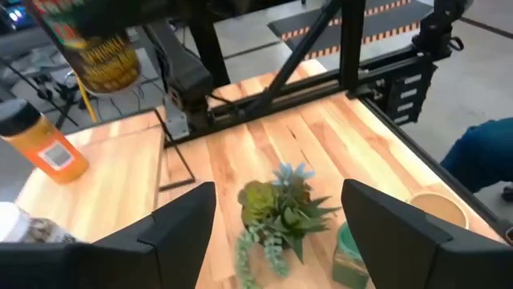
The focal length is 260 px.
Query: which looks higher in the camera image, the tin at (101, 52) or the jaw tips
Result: The tin at (101, 52)
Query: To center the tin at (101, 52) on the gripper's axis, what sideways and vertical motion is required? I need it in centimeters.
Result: 12.6 centimeters left and 5.6 centimeters up
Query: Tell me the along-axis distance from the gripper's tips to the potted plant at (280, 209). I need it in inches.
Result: About 7.5 inches
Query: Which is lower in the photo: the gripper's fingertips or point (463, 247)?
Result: Point (463, 247)
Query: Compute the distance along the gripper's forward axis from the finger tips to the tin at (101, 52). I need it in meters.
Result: About 0.103 meters
